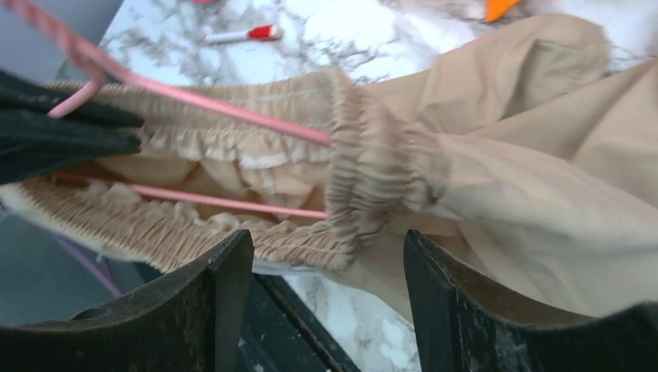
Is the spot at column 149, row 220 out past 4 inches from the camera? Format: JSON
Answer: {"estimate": true}
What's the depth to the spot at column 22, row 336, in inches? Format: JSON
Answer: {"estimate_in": 1.7}
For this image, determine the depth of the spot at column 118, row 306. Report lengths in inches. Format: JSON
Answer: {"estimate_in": 3.2}
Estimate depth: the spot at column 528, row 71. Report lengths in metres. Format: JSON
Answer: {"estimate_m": 0.282}
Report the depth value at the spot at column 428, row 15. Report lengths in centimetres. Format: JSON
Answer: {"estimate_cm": 35.0}
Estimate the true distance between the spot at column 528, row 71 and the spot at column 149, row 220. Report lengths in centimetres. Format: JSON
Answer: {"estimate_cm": 27.7}
